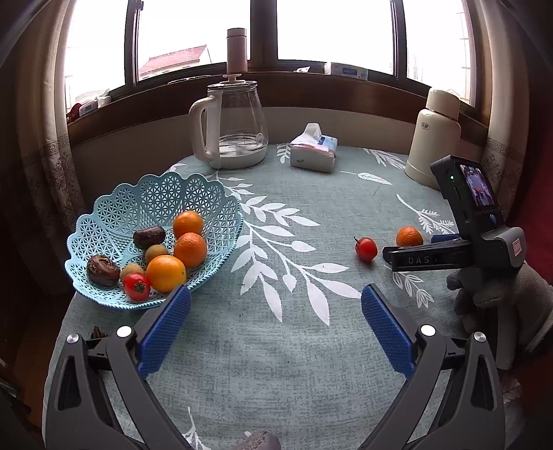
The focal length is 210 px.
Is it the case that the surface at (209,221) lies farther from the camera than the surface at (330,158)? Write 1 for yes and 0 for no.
0

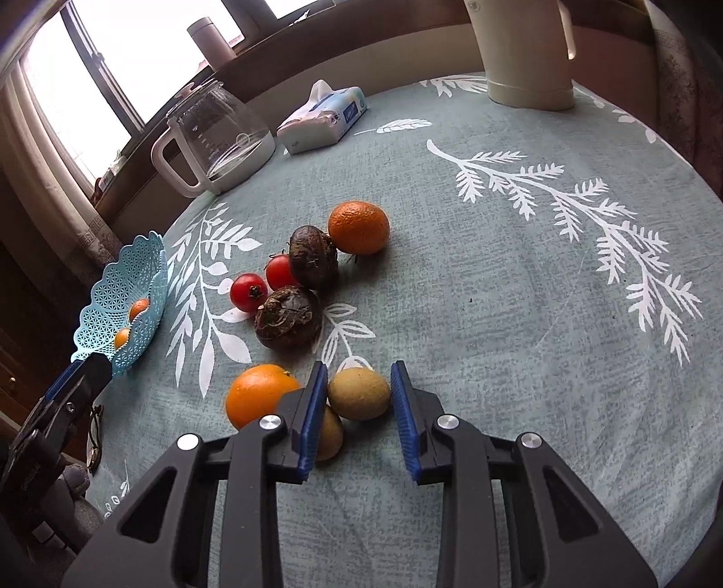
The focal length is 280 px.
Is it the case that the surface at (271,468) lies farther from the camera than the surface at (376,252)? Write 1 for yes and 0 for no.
0

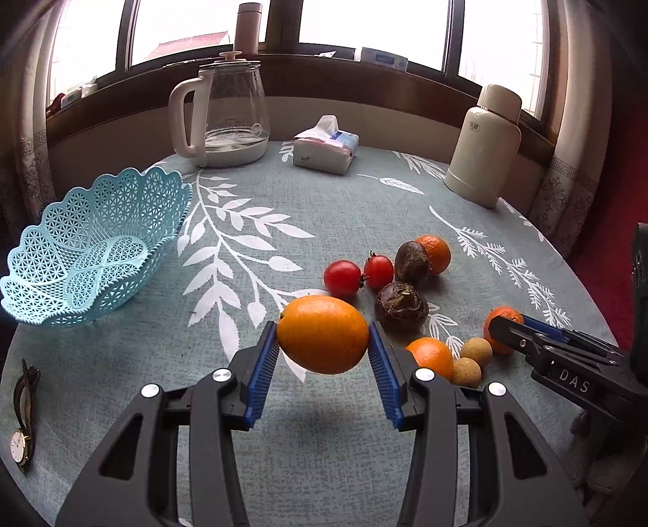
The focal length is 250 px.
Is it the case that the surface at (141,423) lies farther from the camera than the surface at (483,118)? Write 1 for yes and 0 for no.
0

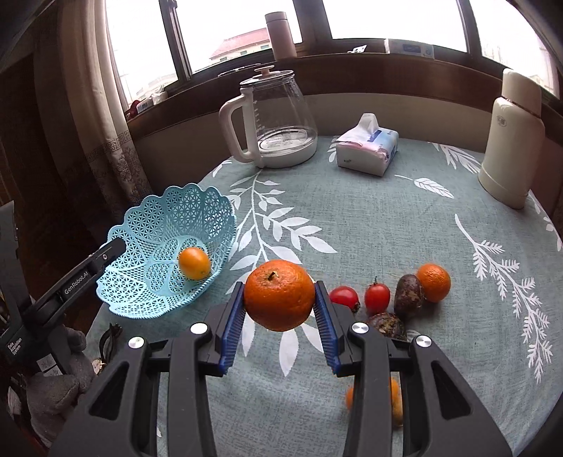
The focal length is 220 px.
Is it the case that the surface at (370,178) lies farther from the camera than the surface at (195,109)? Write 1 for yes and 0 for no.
0

